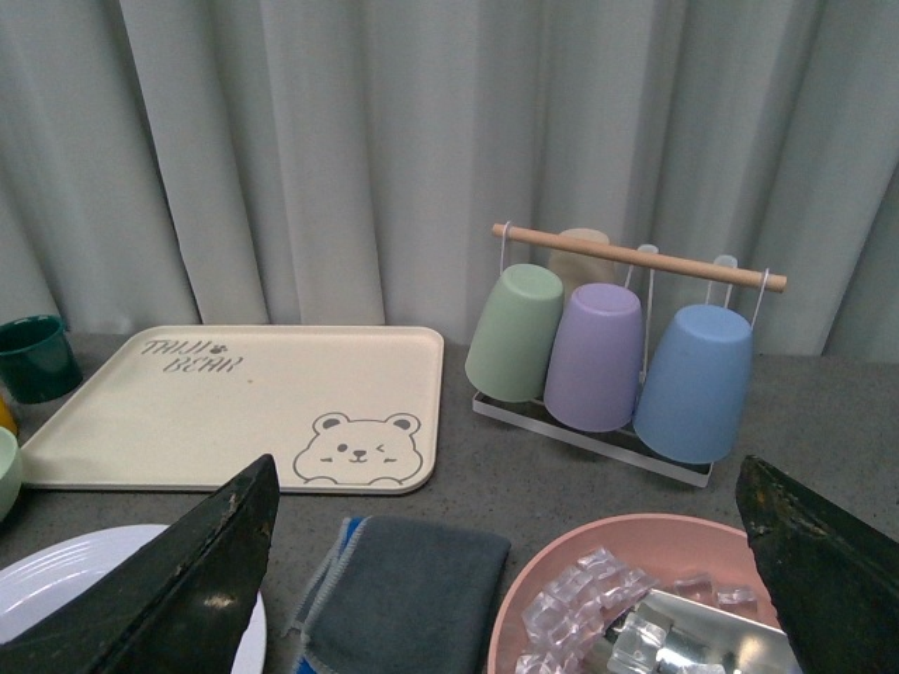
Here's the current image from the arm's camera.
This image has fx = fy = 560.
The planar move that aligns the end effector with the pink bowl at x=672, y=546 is 123 mm right and 199 mm down.
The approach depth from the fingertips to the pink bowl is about 150 mm.
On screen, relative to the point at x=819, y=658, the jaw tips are higher.
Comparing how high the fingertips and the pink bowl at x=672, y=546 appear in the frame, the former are higher.
